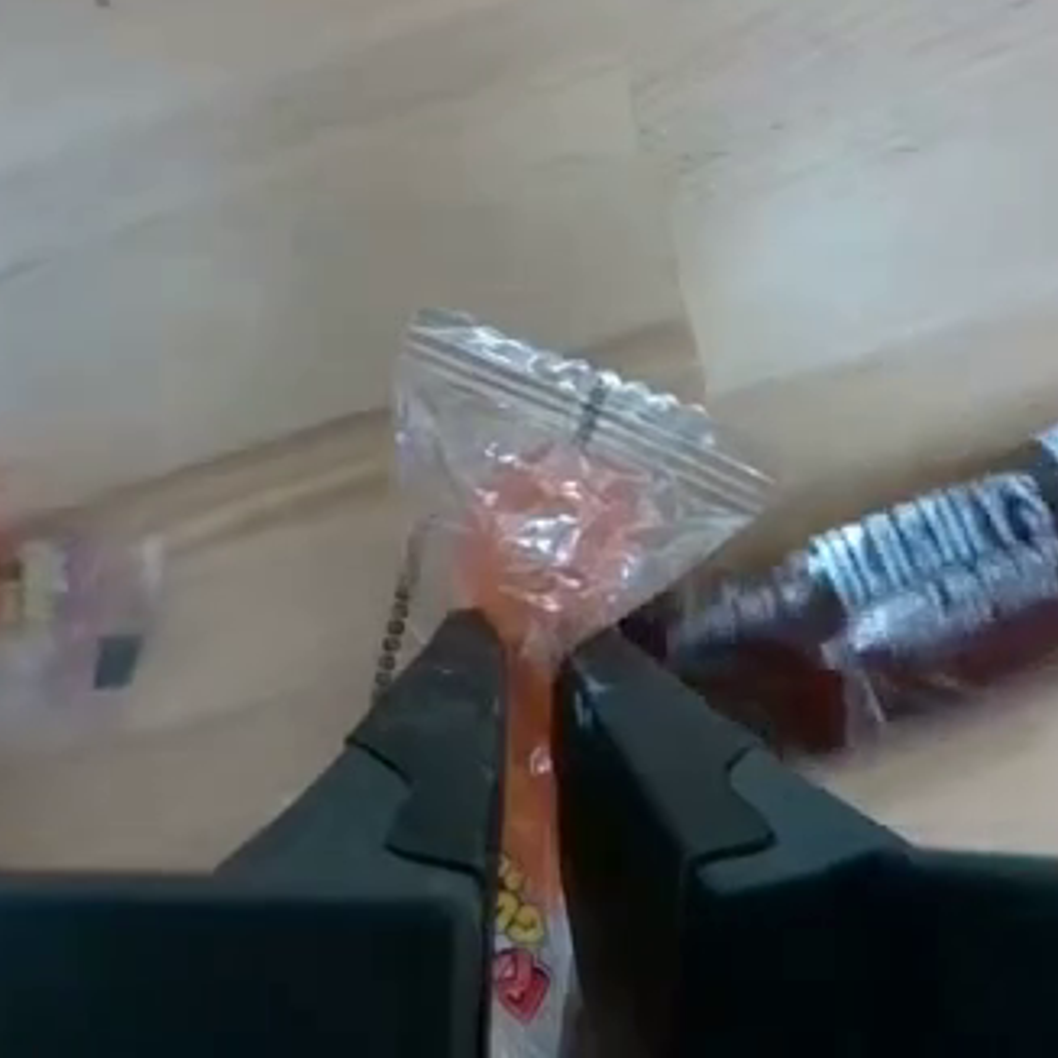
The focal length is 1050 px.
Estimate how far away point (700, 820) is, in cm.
6.4
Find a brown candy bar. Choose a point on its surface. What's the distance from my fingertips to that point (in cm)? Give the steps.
Where the fingertips would meet: at (525, 668), depth ~ 11.0 cm
Brown candy bar: at (991, 577), depth ~ 13.3 cm
Forward = object depth - fingertip depth = 13.3 - 11.0 = 2.3 cm
Right of the fingertips ~ 6.2 cm
Down from the fingertips ~ -0.7 cm
Total distance = sqrt(forward**2 + right**2 + down**2) = sqrt(2.3**2 + 6.2**2 + (-0.7)**2) = 6.6 cm
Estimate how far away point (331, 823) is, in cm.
6.4
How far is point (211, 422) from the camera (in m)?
0.14
